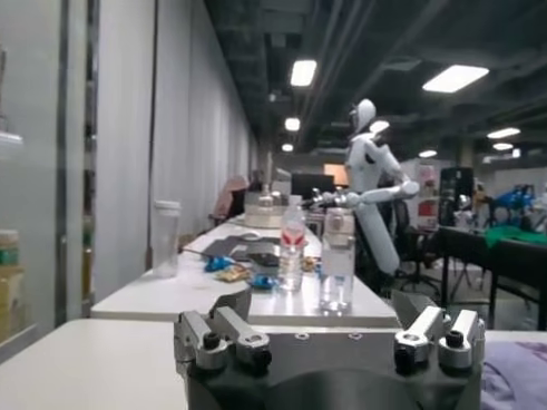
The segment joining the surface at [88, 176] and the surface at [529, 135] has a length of 8.25 m.
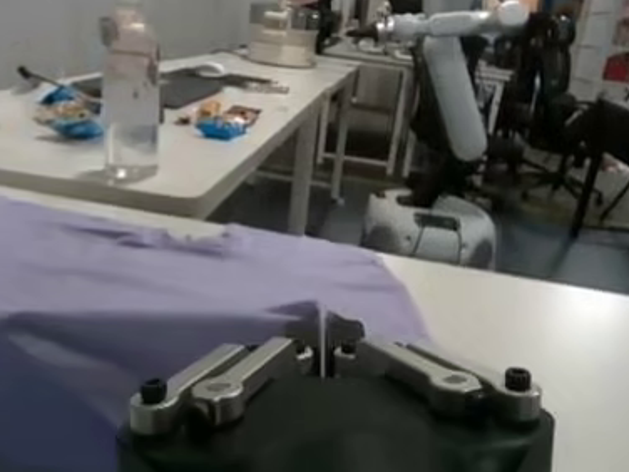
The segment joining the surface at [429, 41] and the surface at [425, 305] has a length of 1.76 m.
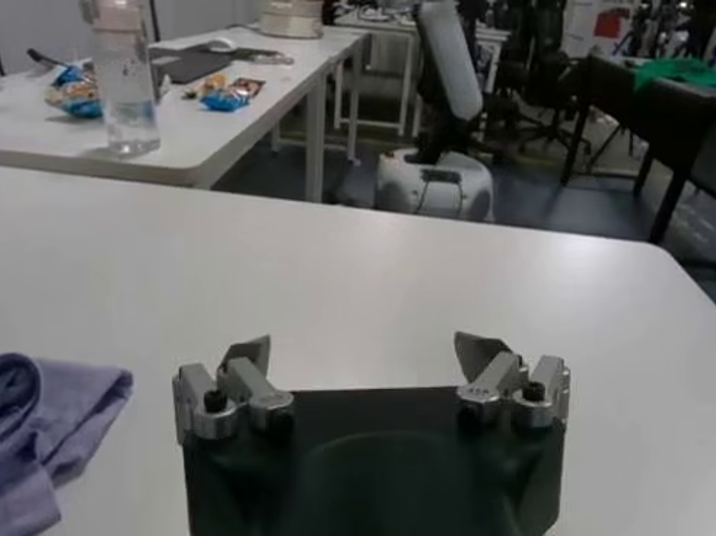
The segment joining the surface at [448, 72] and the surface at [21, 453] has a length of 2.06 m.
